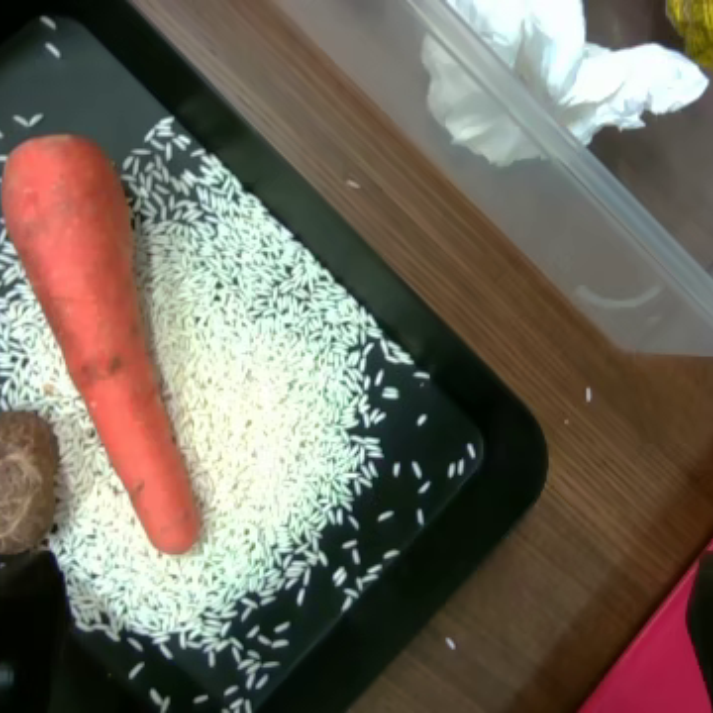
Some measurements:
Input: do i go right to grab the white tissue?
Output: Yes.
Input: Determine whether the yellow wrapper is within 13 centimeters of the end-effector fingertips.
Output: No.
Input: how far do the fingers have to go forward to get to the white tissue
In centimeters, please. Tell me briefly.
Output: 18.8 centimeters or so.
